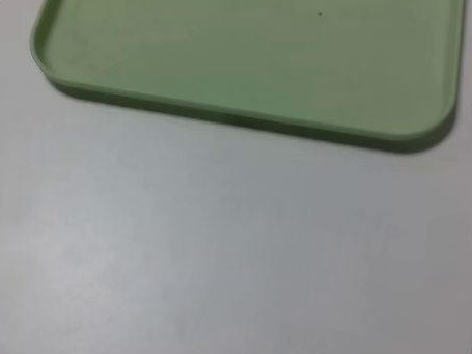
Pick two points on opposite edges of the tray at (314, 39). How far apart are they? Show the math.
Physical span ≈ 26.4 cm
Edges: (31, 46), (460, 46)
Apparent span = 460 - 31 = 429 px
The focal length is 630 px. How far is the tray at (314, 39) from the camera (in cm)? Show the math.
Depth = focal length × physical span / apparent span = 630 × 26.4 / 429 = 38.8 cm
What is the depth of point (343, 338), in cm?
32.7
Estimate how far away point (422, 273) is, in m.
0.338
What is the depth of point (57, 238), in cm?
35.7
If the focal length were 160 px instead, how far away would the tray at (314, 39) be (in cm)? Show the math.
Depth = focal length × physical span / apparent span = 160 × 26.4 / 429 = 9.8 cm
